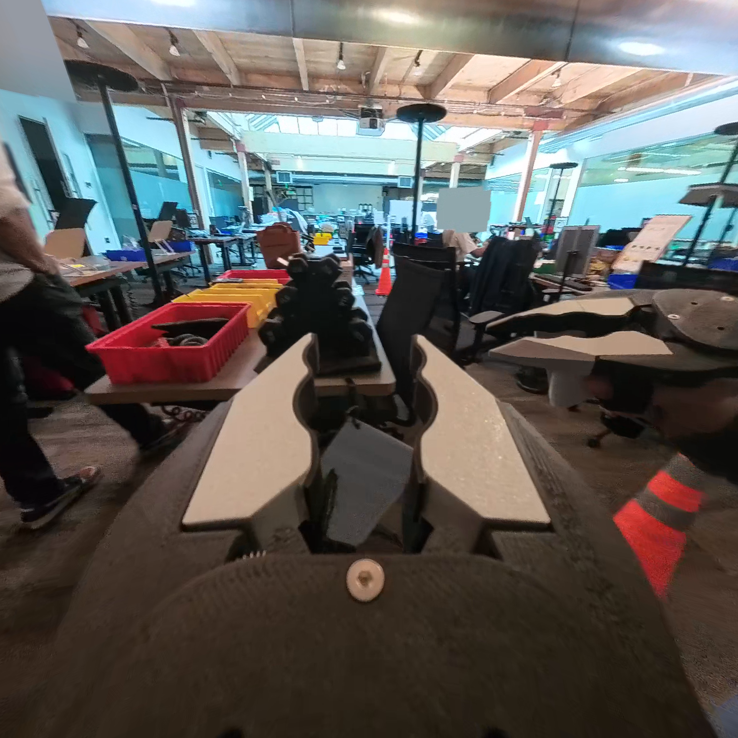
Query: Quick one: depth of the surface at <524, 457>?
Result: Close to 7.6 cm.
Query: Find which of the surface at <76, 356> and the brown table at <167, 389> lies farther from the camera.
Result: The surface at <76, 356> is further away.
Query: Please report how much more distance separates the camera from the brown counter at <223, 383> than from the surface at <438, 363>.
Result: It's 67.8 cm deeper.
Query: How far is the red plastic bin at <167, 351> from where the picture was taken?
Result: That's 73.5 cm.
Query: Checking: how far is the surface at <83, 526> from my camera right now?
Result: The surface at <83, 526> sits about 125.9 cm away.
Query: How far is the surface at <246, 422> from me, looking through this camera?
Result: Its depth is about 8.6 cm.
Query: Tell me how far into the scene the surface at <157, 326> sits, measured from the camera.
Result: Approximately 87.9 cm.
